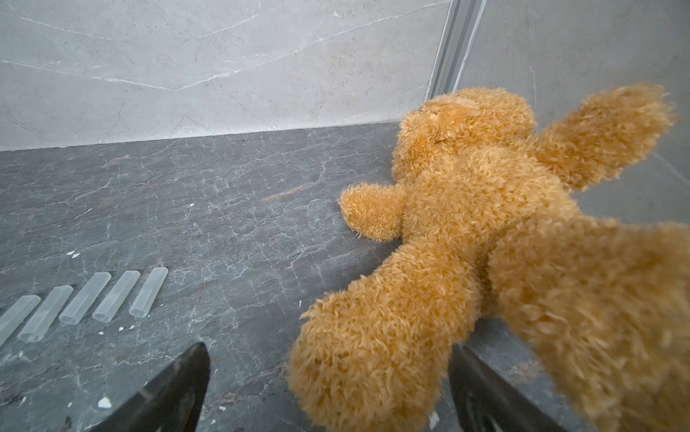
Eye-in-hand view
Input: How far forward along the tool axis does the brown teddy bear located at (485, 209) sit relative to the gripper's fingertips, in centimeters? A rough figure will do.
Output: roughly 9 cm
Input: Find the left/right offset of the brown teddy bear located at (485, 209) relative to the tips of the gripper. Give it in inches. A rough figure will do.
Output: 4 in right
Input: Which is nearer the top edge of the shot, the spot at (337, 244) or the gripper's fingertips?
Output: the spot at (337, 244)
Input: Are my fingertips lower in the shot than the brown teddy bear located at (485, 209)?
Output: yes
